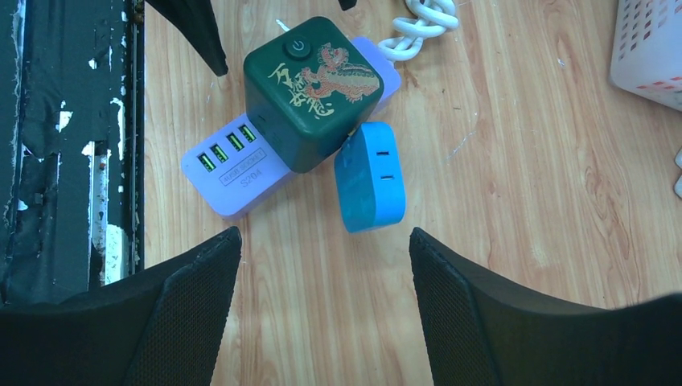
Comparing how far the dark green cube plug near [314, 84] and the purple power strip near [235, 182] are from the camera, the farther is the purple power strip.
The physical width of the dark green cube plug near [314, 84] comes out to 7 cm.
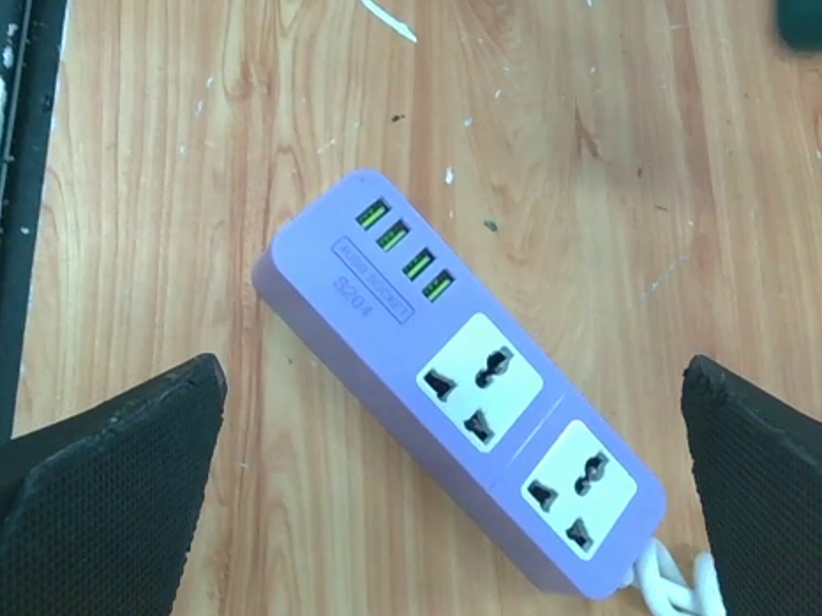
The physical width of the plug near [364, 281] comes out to 6 cm.
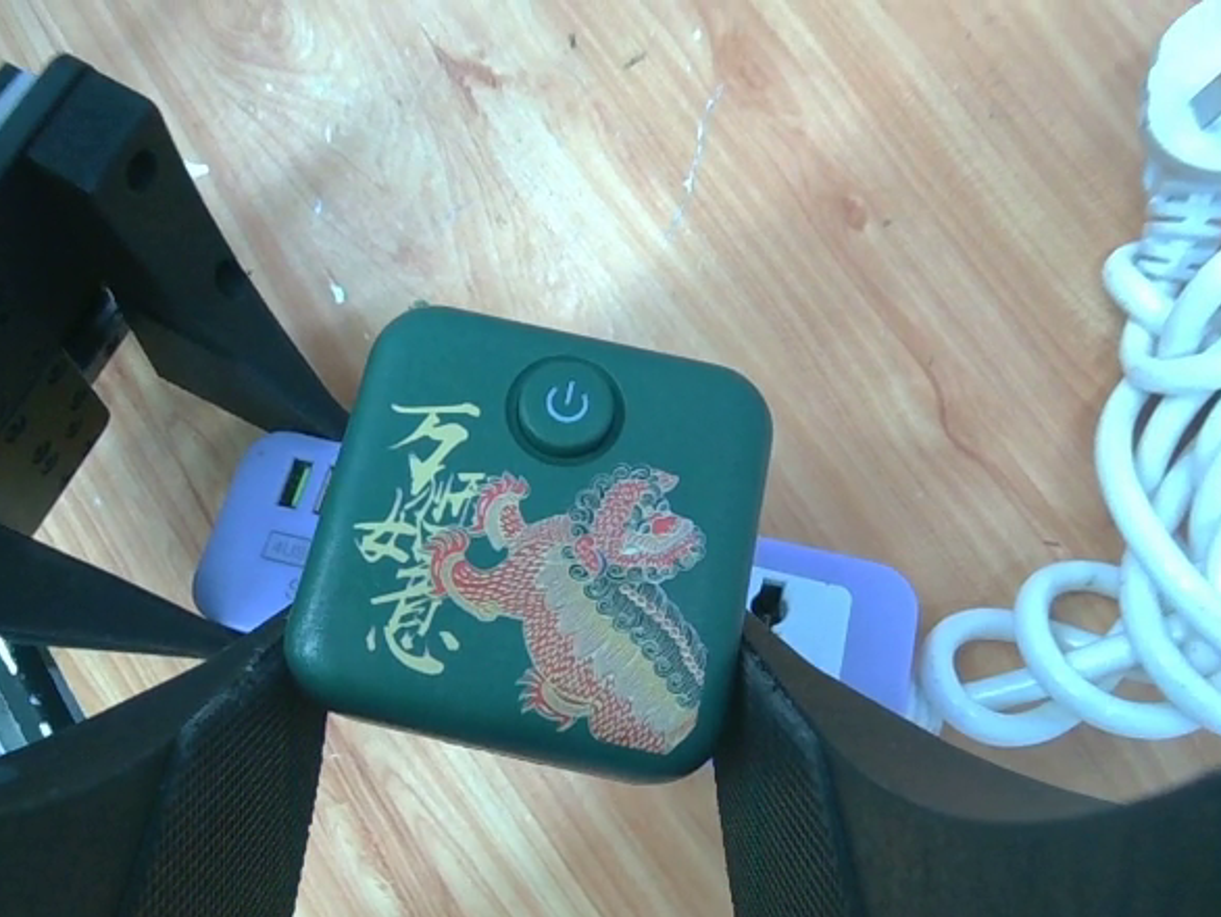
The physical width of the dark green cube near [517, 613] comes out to 5 cm.
